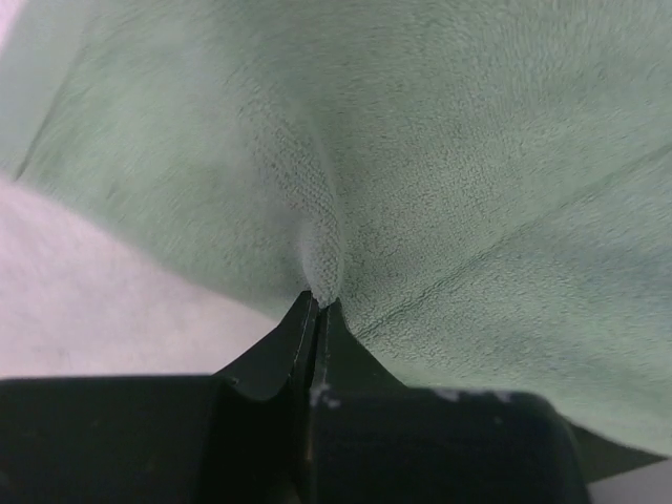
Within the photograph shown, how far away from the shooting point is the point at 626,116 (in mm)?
141

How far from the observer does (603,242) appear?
161mm

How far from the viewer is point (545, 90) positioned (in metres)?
0.13

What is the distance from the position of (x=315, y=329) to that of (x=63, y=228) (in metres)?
0.10

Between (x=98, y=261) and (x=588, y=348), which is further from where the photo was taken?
(x=588, y=348)

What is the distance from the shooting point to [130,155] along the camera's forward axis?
13.0cm

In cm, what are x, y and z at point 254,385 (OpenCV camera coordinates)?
(-1.4, 2.2, 7.1)

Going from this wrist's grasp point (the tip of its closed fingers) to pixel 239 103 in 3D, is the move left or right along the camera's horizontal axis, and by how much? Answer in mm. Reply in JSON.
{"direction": "left", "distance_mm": 23}

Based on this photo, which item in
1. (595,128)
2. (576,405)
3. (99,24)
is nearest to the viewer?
(99,24)

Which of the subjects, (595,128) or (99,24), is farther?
(595,128)

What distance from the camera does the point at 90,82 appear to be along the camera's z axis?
11.7cm

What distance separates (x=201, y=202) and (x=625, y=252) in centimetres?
16.3

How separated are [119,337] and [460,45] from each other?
0.549 ft

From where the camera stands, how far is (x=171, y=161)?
0.432 ft

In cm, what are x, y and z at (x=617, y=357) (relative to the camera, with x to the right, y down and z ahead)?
(13.0, 4.6, 18.7)

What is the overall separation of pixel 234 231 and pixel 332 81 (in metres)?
0.06

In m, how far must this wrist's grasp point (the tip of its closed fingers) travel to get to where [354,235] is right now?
0.03

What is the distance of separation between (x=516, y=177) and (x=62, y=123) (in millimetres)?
149

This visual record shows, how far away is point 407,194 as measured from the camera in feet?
0.48

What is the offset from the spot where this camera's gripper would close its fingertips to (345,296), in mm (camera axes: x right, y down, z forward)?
(10, -2, 11)

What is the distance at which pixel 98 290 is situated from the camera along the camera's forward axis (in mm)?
157

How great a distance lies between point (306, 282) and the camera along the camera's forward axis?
0.513ft

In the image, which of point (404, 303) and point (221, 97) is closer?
point (221, 97)

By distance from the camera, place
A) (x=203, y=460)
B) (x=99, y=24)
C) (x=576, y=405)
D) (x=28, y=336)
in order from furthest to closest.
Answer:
1. (x=576, y=405)
2. (x=28, y=336)
3. (x=99, y=24)
4. (x=203, y=460)

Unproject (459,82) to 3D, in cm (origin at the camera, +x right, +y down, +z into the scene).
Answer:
(3.9, -5.4, 12.7)

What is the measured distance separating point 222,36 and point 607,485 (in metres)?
0.41

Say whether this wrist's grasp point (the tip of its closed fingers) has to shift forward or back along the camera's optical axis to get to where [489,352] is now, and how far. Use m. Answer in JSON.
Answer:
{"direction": "forward", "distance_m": 0.028}
